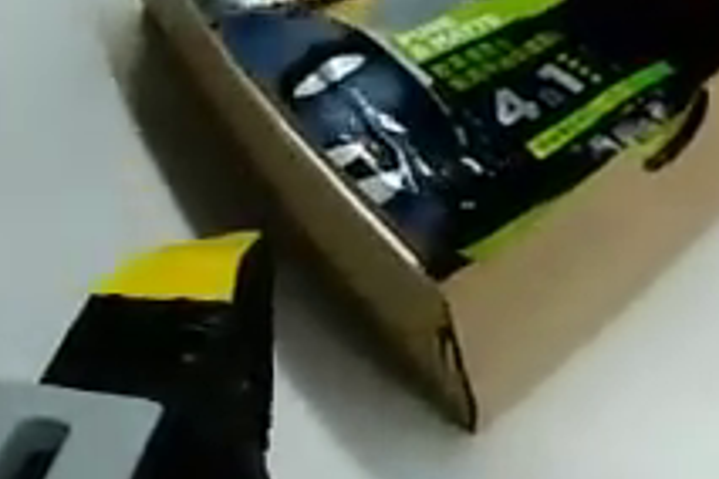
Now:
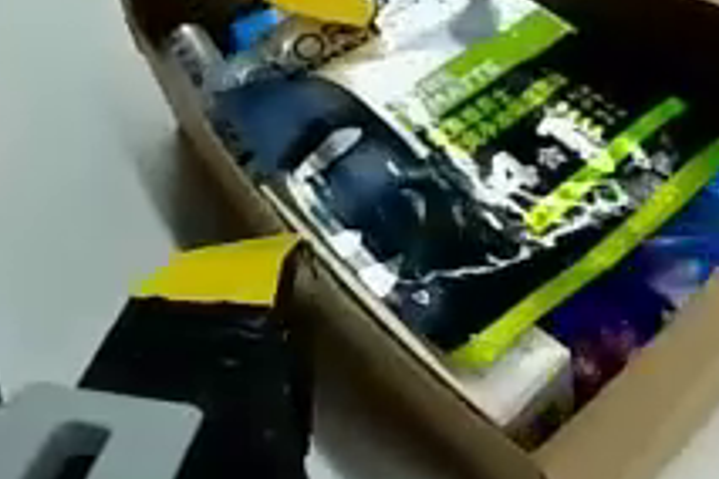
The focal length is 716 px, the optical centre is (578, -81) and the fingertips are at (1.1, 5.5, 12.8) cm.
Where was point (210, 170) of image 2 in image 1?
[173, 41]
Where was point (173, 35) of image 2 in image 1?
out of view
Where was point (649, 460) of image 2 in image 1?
[555, 339]
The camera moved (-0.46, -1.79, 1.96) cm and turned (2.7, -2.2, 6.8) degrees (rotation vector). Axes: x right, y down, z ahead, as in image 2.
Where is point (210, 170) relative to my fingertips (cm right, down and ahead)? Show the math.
Same point in image 1: (173, 41)
Lens distortion: too large to triangulate
Depth by eye ≈ 27.0 cm
Right of the camera ≈ -16.1 cm
Down from the camera ≈ 11.0 cm
From the fingertips = (right, down, depth) − fingertips = (-16.1, 11.0, 27.0) − (1.1, 5.5, 12.8) = (-17.2, 5.5, 14.2) cm
Between the fingers? no
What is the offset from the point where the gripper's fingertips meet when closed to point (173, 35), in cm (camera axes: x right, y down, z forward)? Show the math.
Same point in image 1: out of view, so can't triangulate
Depth by eye ≈ 28.7 cm
Right of the camera ≈ -18.5 cm
Down from the camera ≈ 5.3 cm
From the fingertips = (right, down, depth) − fingertips = (-18.5, 5.3, 28.7) − (1.1, 5.5, 12.8) = (-19.6, -0.2, 15.9) cm
Between the fingers? no
